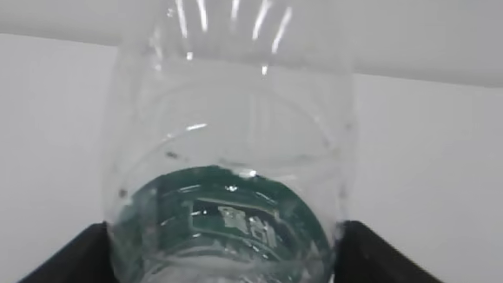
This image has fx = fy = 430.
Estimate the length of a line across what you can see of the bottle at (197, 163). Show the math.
True span ~ 15.6 cm
Edges: (105, 163), (349, 163)
Span in the image = 349 - 105 = 244 px
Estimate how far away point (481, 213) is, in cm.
24.2
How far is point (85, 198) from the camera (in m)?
0.24
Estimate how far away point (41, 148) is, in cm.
27.5
